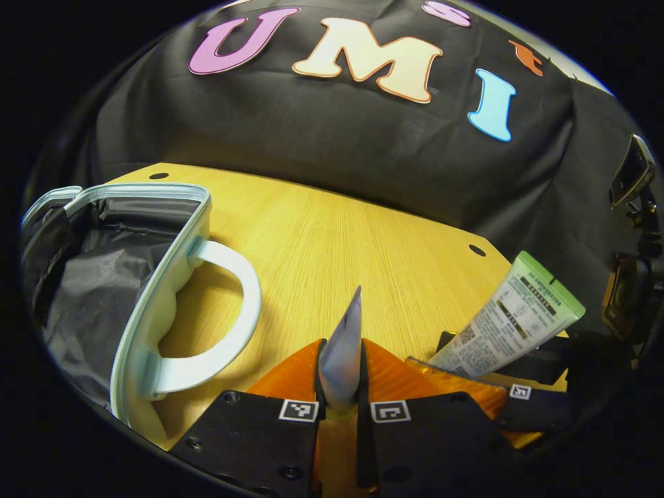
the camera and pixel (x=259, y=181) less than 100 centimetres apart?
Yes.

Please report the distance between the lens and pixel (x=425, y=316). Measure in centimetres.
23.9 centimetres, roughly.

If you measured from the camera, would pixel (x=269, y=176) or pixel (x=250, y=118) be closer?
Pixel (x=250, y=118) is closer.

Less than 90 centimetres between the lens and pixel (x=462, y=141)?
Yes.

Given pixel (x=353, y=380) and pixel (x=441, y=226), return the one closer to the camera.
Pixel (x=353, y=380) is nearer the lens.

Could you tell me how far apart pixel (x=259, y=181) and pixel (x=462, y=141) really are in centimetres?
The distance is about 54.6 centimetres.

